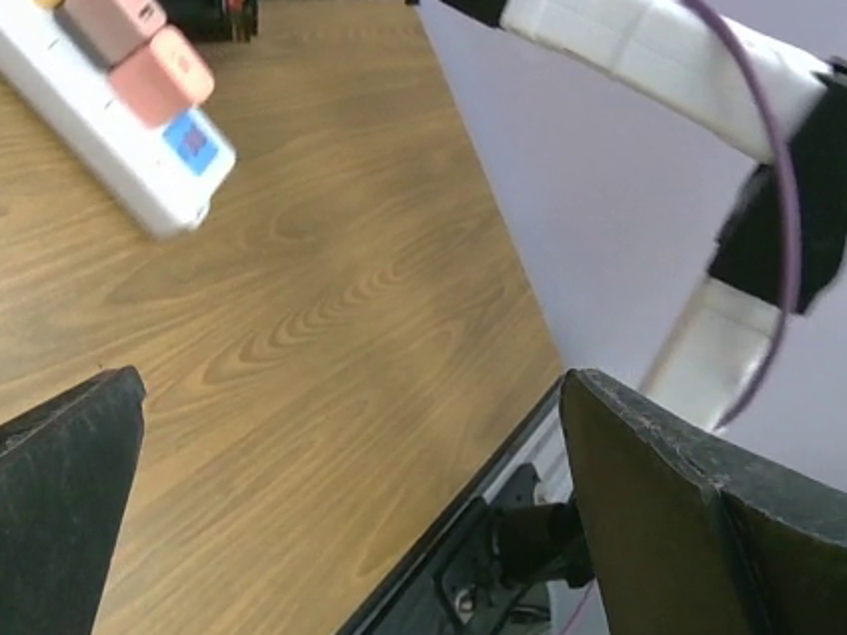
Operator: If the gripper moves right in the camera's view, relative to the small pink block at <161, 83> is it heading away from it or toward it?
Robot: Away from it
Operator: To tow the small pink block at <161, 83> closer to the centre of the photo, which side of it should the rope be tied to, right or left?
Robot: Right
